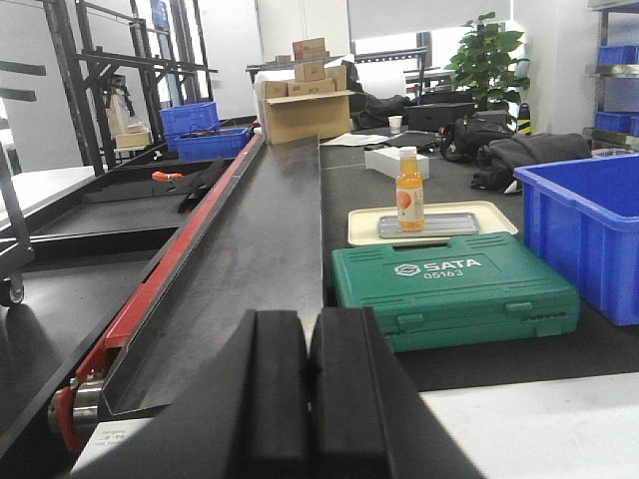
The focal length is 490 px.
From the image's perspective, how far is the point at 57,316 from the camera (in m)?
1.215

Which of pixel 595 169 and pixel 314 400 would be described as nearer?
pixel 314 400

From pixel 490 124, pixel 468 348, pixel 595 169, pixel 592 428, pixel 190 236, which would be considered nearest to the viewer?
pixel 592 428

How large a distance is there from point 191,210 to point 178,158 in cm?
136.2

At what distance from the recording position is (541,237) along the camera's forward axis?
3.057 feet

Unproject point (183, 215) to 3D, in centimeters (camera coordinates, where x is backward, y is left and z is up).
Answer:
(-197.3, 50.2, 1.1)

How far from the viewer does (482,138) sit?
72.51 inches

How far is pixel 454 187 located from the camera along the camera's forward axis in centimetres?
154.5

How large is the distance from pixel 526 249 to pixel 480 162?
0.812 meters

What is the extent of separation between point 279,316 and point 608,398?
70.3 cm

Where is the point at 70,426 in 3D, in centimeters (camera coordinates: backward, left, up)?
(-73.0, 35.0, -30.7)

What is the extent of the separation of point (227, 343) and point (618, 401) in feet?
2.346

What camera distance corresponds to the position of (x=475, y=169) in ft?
5.635

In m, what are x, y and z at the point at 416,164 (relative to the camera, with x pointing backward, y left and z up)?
(-1.156, -0.252, 0.125)

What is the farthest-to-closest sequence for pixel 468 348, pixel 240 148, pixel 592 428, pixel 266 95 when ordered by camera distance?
1. pixel 240 148
2. pixel 266 95
3. pixel 468 348
4. pixel 592 428

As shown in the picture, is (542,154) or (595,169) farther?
(542,154)

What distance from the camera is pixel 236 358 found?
0.096 meters

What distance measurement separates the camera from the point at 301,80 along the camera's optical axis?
2.710 meters

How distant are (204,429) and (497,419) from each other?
26.11 inches

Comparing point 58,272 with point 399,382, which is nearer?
point 399,382

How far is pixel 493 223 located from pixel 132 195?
5.821 feet

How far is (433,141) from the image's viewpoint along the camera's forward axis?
2.209 metres

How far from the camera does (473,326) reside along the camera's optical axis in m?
0.722
